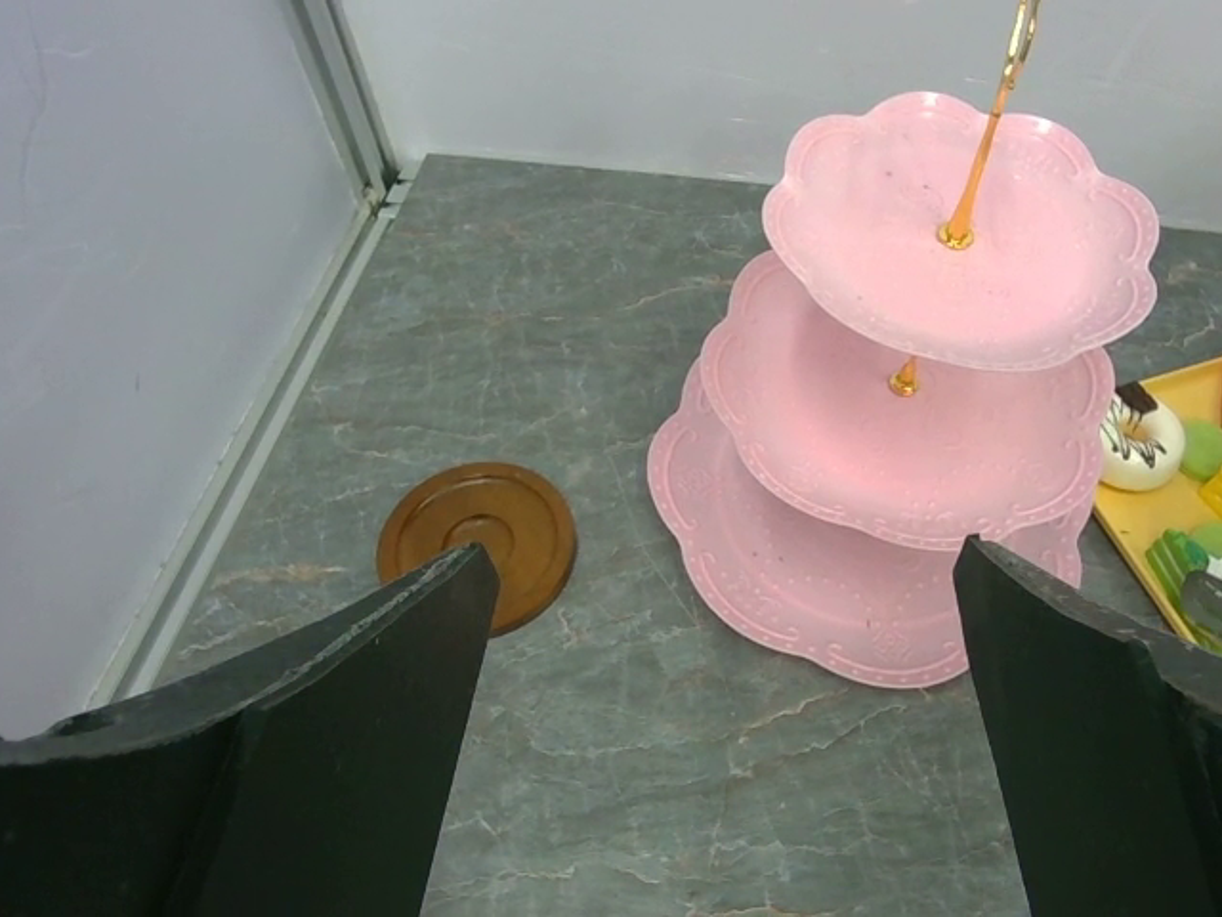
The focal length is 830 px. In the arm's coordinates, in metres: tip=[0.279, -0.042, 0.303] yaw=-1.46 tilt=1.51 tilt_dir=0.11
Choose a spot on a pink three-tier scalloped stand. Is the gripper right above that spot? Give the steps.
Pink three-tier scalloped stand: at (825, 482)
Spot straight below the gripper: (703, 870)
Error right in the image ≈ 0.051 m
Error up in the image ≈ 0.143 m
Image right, in the arm's axes = (cos(yaw), sin(yaw)) = (cos(-1.46), sin(-1.46)) = (0.111, -0.994)
Image up, in the arm's axes = (-sin(yaw), cos(yaw)) = (0.994, 0.111)
Move = error right × image right + error up × image up = 0.051 × (0.111, -0.994) + 0.143 × (0.994, 0.111) = (0.148, -0.035) m
Target = tip + move = (0.279, -0.042) + (0.148, -0.035) = (0.427, -0.077) m
Length of the move = √(0.148² + (-0.035)²) = 0.152 m
Lined up (within 0.02 m)? 0.152 ≥ 0.02, so no
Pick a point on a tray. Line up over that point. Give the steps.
Tray: at (1135, 514)
Spot straight below the gripper: (703, 870)
Error right in the image ≈ 0.258 m
Error up in the image ≈ 0.197 m
Image right, in the arm's axes = (cos(yaw), sin(yaw)) = (cos(-1.46), sin(-1.46)) = (0.111, -0.994)
Image up, in the arm's axes = (-sin(yaw), cos(yaw)) = (0.994, 0.111)
Move = error right × image right + error up × image up = 0.258 × (0.111, -0.994) + 0.197 × (0.994, 0.111) = (0.224, -0.235) m
Target = tip + move = (0.279, -0.042) + (0.224, -0.235) = (0.503, -0.277) m
Length of the move = √(0.224² + (-0.235)²) = 0.325 m
Lined up before the move (within 0.02 m)? 0.325 ≥ 0.02, so no
